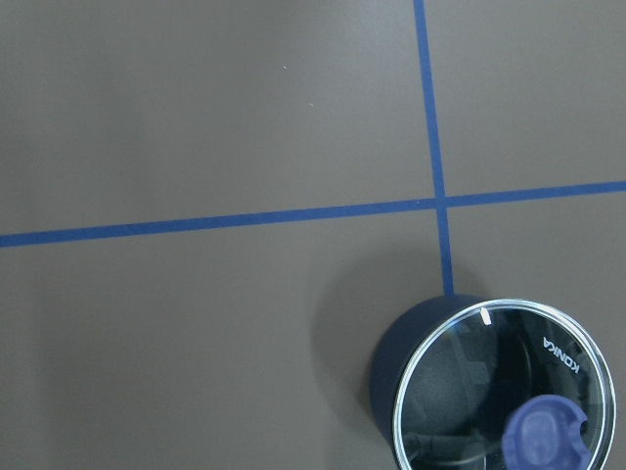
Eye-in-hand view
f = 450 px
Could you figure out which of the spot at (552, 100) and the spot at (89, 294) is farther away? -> the spot at (552, 100)
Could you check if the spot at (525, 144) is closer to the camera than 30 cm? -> no
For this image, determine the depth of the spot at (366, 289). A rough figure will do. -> 41 cm
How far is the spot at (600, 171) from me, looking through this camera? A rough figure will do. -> 44 cm
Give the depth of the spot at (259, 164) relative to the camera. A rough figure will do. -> 40 cm
